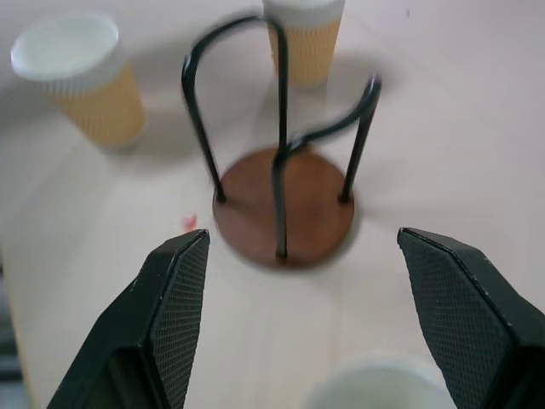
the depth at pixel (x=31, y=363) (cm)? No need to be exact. 21
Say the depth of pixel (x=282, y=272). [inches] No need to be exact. 9
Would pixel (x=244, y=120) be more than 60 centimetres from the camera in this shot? No.
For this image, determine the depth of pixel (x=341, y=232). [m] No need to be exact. 0.24
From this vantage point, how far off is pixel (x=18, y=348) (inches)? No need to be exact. 9
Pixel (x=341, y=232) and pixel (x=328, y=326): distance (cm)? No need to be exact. 6
